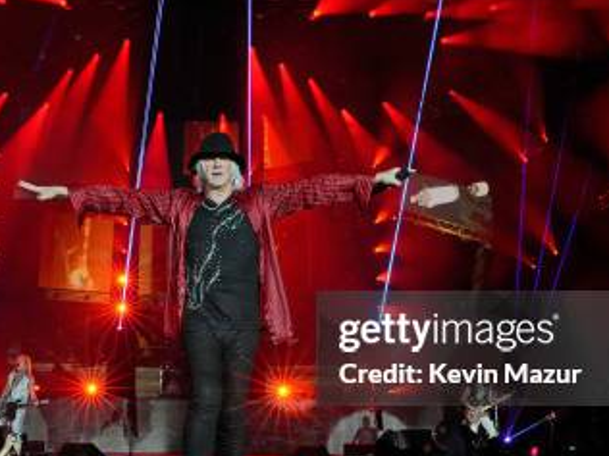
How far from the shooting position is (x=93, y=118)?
25.4 meters

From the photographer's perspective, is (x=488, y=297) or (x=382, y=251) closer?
(x=488, y=297)

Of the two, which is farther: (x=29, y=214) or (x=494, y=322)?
(x=29, y=214)

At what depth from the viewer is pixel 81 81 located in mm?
23772

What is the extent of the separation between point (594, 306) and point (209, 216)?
36.8ft

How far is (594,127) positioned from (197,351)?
11.4 m

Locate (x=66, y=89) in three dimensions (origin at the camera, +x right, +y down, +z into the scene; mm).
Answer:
(-6152, -3595, 24301)

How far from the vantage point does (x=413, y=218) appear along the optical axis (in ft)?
79.2

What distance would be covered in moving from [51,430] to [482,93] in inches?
457

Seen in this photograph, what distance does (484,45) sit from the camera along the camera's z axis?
17539 mm

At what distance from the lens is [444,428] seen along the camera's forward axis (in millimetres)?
9402

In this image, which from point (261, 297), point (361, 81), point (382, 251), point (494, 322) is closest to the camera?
point (261, 297)

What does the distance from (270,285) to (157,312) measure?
24.9 meters

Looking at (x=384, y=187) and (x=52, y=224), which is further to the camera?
(x=52, y=224)

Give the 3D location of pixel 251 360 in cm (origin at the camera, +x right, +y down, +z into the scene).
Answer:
(-24, 61, 440)

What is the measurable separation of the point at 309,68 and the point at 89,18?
5.12m

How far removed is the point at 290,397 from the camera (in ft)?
72.9

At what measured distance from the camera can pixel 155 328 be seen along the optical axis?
1095 inches

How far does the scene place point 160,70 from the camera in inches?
877

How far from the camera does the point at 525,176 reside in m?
17.1

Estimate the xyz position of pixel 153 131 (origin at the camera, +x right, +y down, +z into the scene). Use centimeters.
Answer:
(-431, -275, 2702)

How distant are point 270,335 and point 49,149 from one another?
22.7m

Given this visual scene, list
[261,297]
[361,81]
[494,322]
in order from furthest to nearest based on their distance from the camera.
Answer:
[361,81] > [494,322] > [261,297]
